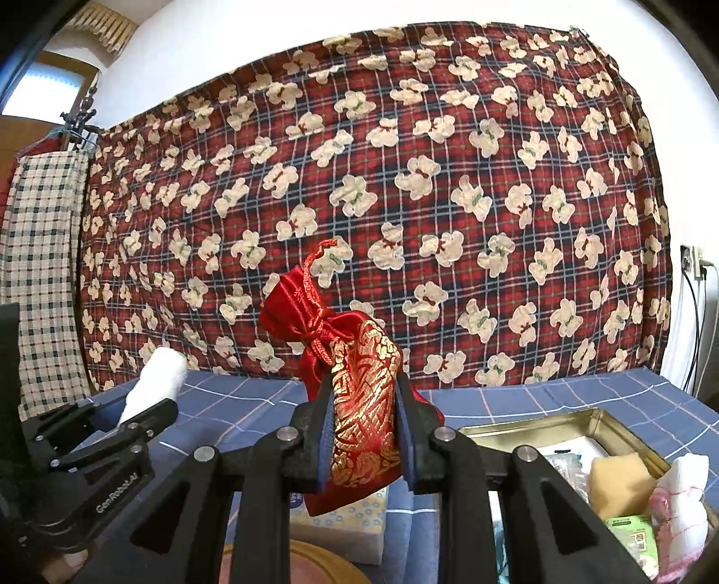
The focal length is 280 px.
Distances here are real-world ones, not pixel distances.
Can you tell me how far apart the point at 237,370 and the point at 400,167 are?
508 mm

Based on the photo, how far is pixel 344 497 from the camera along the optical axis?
0.10 m

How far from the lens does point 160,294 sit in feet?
1.69

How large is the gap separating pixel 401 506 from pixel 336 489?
159 millimetres

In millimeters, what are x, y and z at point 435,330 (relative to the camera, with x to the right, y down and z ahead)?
(122, 35, 454)

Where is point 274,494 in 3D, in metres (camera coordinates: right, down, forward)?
(-0.021, 0.044, 0.053)

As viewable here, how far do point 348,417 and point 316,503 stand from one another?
1.84 inches

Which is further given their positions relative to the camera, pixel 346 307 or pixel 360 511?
pixel 346 307

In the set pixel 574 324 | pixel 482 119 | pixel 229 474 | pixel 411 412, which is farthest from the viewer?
pixel 574 324

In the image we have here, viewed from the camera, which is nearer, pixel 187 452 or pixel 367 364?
pixel 367 364

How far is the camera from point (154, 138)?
1.537 feet

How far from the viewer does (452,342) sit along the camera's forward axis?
1.504 ft

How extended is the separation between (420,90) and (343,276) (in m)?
0.40

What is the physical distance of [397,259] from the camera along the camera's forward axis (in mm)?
436

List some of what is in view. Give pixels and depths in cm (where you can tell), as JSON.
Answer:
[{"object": "tissue pack", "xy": [342, 526], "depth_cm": 13.5}, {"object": "red pouch", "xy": [355, 395], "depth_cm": 10.3}, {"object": "tin", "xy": [602, 427]}]

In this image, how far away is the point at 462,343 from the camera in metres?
0.46

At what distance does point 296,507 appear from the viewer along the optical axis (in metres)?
0.15

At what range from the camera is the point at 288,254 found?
451 millimetres
